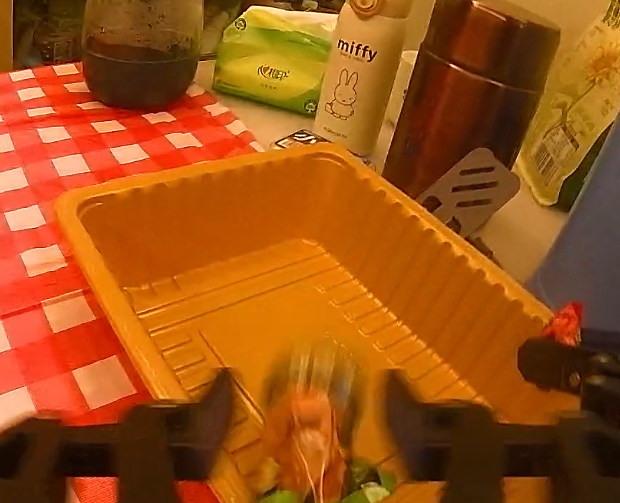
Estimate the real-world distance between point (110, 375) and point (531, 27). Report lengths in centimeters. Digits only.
38.1
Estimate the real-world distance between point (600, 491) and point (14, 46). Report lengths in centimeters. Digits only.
115.5
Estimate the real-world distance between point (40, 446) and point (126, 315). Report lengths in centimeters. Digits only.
14.8
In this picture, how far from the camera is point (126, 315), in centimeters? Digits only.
22.4
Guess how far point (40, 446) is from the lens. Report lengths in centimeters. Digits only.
8.0
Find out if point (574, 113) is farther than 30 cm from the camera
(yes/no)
yes
